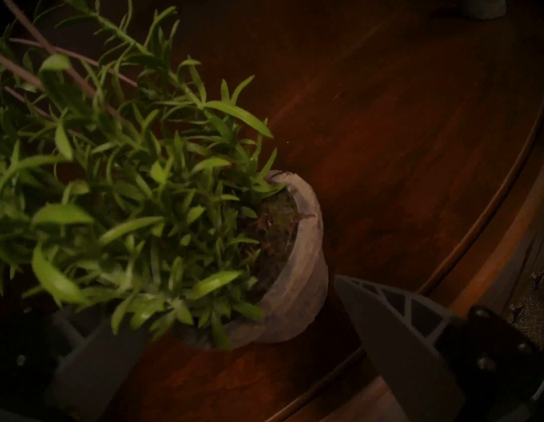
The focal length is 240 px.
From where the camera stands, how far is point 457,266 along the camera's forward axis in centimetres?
11.4

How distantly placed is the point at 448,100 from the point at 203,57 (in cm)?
25.6

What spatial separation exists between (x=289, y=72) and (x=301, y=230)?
0.965ft

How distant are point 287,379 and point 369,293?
72mm

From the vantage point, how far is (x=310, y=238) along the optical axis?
0.097 metres

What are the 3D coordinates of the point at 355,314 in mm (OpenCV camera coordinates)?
(34, 42, 95)

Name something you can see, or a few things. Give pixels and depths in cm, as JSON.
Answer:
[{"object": "pot", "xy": [298, 277], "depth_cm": 9.2}]

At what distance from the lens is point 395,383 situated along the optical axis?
0.068m

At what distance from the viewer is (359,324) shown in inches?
3.61

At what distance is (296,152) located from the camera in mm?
246

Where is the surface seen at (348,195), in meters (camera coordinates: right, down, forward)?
(0.055, -0.011, 0.174)

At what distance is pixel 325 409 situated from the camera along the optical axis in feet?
0.351

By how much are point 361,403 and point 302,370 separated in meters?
0.033

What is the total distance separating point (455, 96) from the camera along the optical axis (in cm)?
16.9

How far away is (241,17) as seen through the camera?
0.265 metres

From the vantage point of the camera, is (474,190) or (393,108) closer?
(474,190)

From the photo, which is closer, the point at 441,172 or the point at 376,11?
the point at 441,172

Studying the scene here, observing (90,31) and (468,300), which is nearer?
(468,300)
